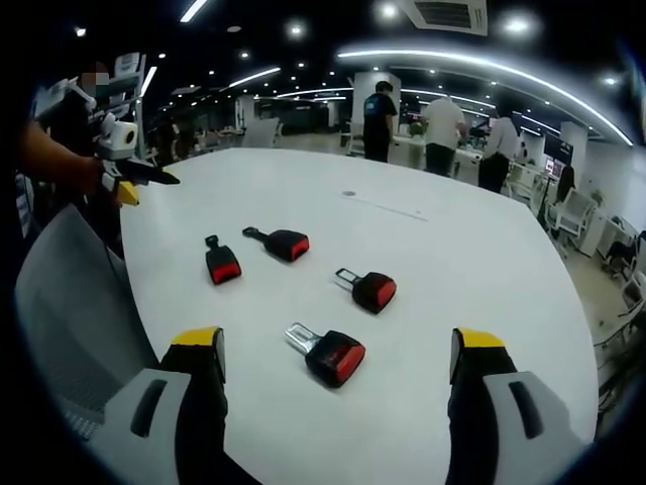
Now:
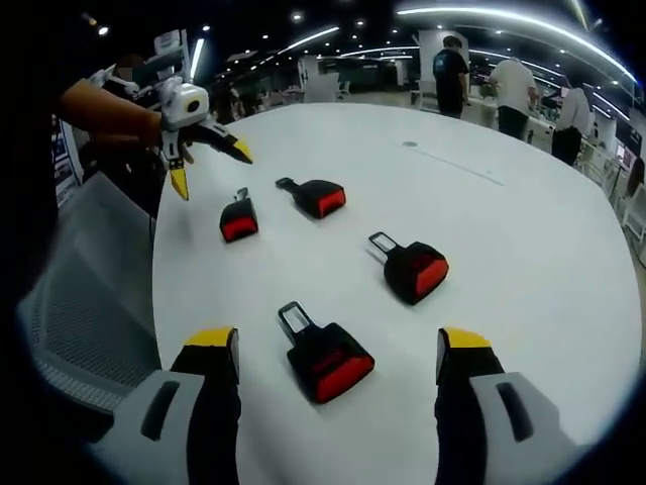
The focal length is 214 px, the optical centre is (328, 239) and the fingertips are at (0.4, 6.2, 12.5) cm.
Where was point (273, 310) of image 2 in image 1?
[279, 332]
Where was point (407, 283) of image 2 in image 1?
[371, 299]
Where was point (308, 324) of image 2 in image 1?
[312, 336]
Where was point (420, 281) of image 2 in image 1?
[380, 296]
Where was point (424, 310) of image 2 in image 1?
[385, 316]
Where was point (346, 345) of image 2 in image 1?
[346, 340]
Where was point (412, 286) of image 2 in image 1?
[375, 300]
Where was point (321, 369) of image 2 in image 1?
[333, 359]
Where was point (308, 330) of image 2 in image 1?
[313, 340]
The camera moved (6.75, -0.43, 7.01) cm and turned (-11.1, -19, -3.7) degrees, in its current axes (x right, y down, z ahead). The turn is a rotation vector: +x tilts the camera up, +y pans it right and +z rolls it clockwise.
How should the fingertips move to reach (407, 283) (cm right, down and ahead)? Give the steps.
Same point in image 1: (371, 299)
Lens distortion: too large to triangulate
Depth ≈ 17.0 cm
Right of the camera ≈ 6.6 cm
Down from the camera ≈ 3.7 cm
Offset = (right, down, depth) - fingertips = (6.6, 3.7, 17.0) - (0.4, 6.2, 12.5) = (6.2, -2.5, 4.5) cm
Is that point where the fingertips would close? no
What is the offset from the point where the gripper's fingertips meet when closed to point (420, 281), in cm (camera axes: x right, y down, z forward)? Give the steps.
Same point in image 1: (380, 296)
Lens distortion: too large to triangulate
Depth ≈ 16.4 cm
Right of the camera ≈ 7.6 cm
Down from the camera ≈ 3.5 cm
Offset = (right, down, depth) - fingertips = (7.6, 3.5, 16.4) - (0.4, 6.2, 12.5) = (7.2, -2.7, 3.9) cm
Is that point where the fingertips would close? no
